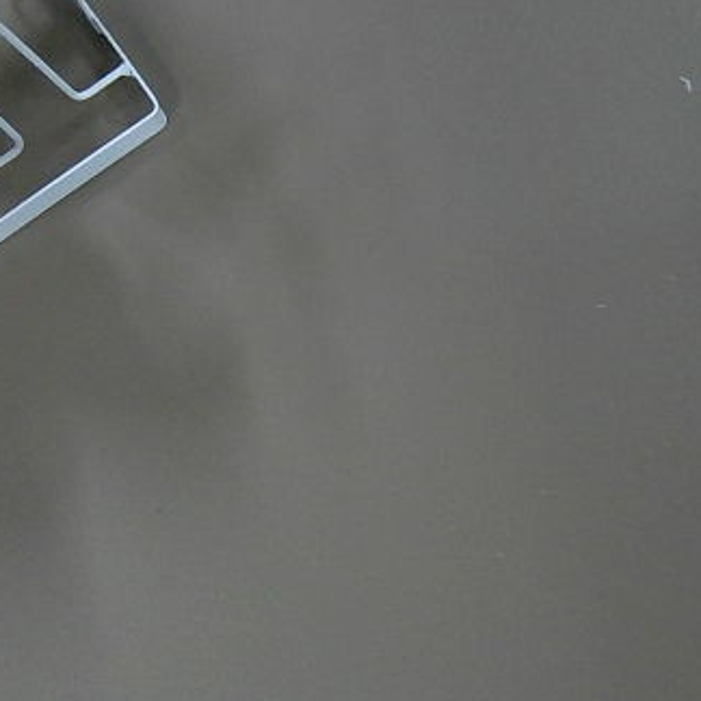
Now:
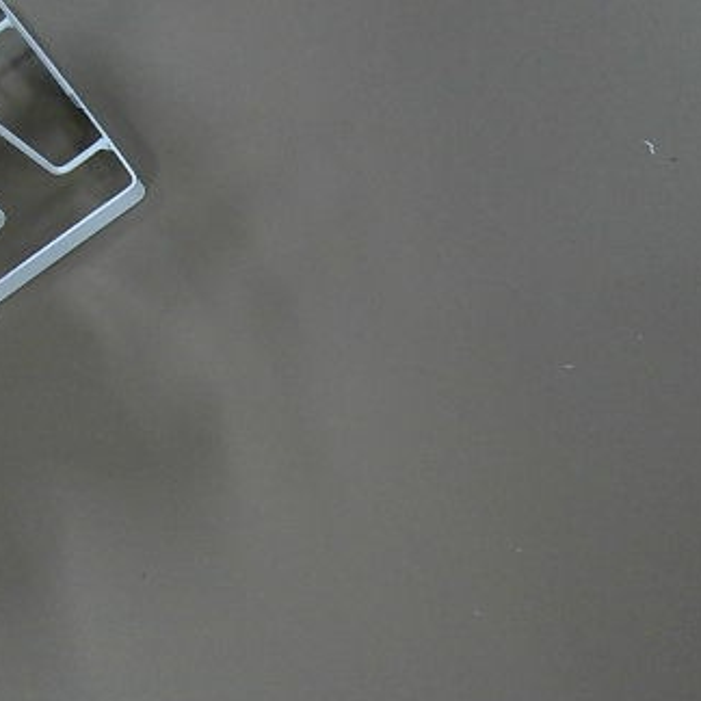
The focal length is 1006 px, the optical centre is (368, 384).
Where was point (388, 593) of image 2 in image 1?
[410, 533]
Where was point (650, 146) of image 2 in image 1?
[687, 83]
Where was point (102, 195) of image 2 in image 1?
[122, 123]
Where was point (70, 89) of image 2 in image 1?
[91, 13]
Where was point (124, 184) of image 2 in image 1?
[145, 113]
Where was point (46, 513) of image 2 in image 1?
[61, 446]
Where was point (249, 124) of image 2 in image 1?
[275, 53]
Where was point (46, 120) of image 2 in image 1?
[67, 46]
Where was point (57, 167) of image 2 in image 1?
[77, 92]
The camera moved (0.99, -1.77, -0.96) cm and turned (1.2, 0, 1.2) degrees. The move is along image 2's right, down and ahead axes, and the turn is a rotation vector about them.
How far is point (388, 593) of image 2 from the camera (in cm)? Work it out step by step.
In image 1: (410, 533)
Lens distortion: small
Without the rotation = (410, 533) rotated by (-1.2, 0, -1.2) degrees = (413, 554)
Disparity in y = 554 - 593 = -39 px
Pixels from centre = 554 - 384 = 170 px
Depth = (focal length * move down - pixels from centre * move ahead) / disparity = (1006 * (-1.77) - 170 * (-0.96)) / (-39) = (-1780.62 - (-163.2)) / (-39) = -1617.42 / (-39) = 41.5 cm
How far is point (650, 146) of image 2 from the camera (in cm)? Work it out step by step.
In image 1: (687, 83)
Lens distortion: small
Without the rotation = (687, 83) rotated by (-1.2, 0, -1.2) degrees = (679, 99)
Disparity in y = 99 - 146 = -47 px
Pixels from centre = 99 - 384 = -285 px
Depth = (focal length * move down - pixels from centre * move ahead) / disparity = (1006 * (-1.77) - (-285) * (-0.96)) / (-47) = (-1780.62 - 273.6) / (-47) = -2054.22 / (-47) = 43.7 cm
